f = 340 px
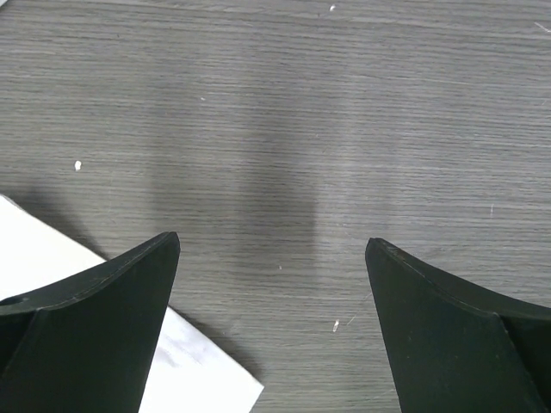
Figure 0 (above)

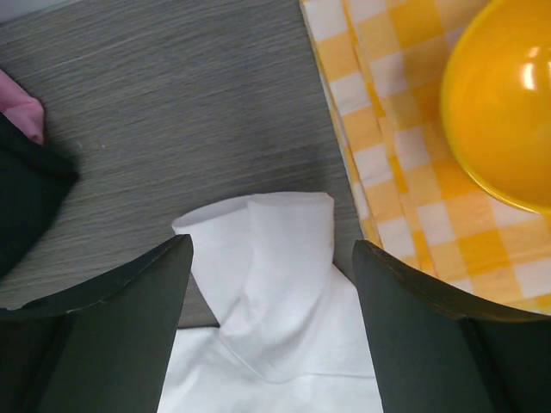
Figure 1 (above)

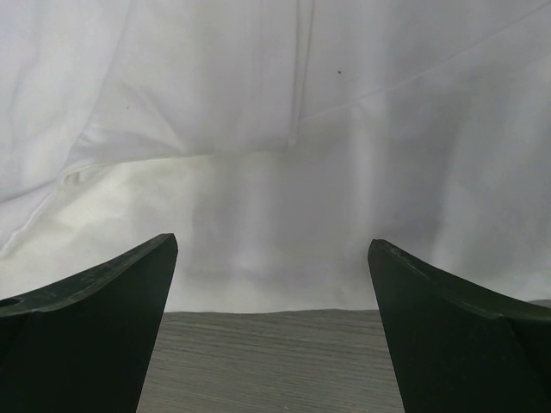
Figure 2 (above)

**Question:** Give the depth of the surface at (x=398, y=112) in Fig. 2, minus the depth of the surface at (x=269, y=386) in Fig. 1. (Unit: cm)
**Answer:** -10.5 centimetres.

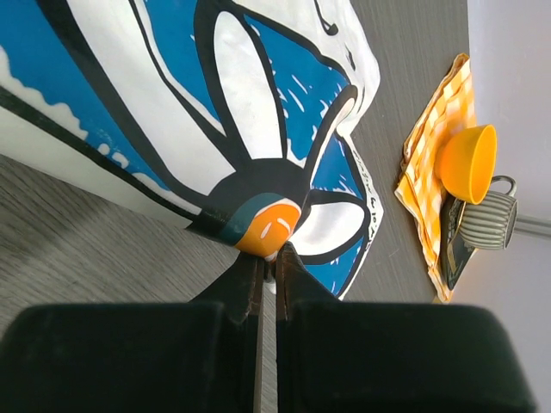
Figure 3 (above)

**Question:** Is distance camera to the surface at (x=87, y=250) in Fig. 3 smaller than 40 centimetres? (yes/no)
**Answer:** Yes.

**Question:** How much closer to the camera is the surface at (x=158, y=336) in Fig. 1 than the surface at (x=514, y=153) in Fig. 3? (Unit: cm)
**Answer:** 52.0 centimetres.

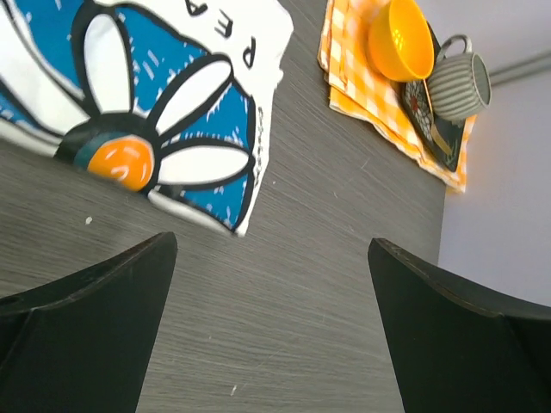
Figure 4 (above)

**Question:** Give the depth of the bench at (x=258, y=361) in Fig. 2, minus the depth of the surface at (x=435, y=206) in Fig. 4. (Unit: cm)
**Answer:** -37.8 centimetres.

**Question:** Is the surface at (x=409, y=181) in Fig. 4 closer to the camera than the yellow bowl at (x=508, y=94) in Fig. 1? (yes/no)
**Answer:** No.

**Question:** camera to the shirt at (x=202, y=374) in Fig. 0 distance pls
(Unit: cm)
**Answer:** 20.2 centimetres.

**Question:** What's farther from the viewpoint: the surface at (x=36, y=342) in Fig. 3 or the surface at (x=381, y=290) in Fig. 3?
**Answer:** The surface at (x=381, y=290) in Fig. 3.

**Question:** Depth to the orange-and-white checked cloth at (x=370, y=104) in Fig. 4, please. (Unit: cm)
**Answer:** 43.9 centimetres.

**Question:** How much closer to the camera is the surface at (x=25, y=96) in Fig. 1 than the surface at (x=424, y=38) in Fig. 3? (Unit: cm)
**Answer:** 14.1 centimetres.

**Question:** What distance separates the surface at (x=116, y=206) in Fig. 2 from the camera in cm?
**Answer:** 19.4 centimetres.

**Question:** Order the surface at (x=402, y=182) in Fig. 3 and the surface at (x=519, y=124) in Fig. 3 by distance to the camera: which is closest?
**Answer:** The surface at (x=402, y=182) in Fig. 3.

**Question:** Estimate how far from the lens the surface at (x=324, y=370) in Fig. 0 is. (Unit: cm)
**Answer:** 22.2 centimetres.

